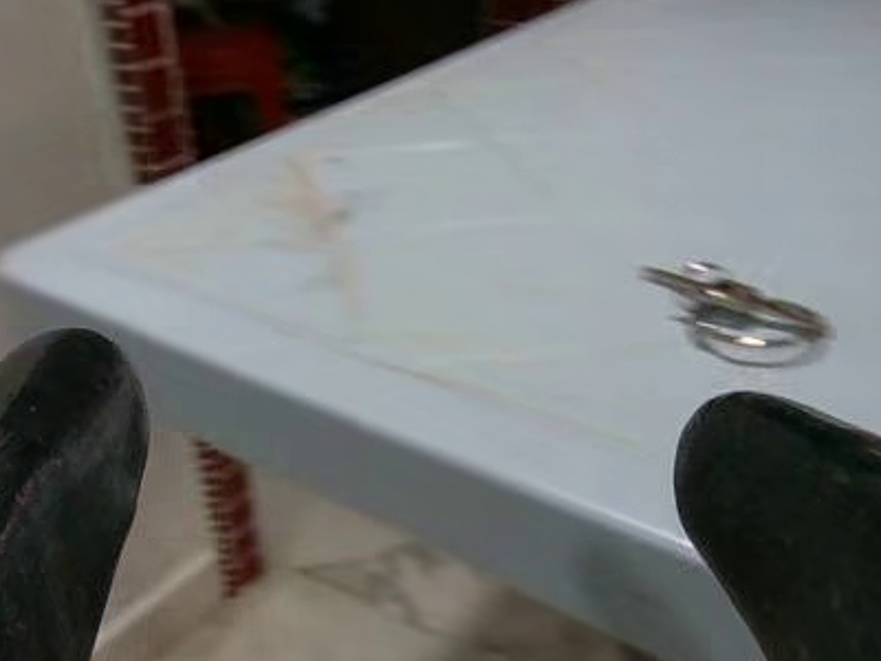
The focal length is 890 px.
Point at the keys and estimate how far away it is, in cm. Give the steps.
Position in the image: (732, 309)
Edge pixels: (640, 275), (813, 357)
Apparent size = sqrt((813 - 640)^2 + (357 - 275)^2) = 191 px
Real size ≈ 7.1 cm
Distance from the camera = focal length * real size / apparent size = 890 * 7.1 / 191 = 33.1 cm
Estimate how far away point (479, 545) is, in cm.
26.9
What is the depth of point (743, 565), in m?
0.093
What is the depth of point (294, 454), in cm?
30.9
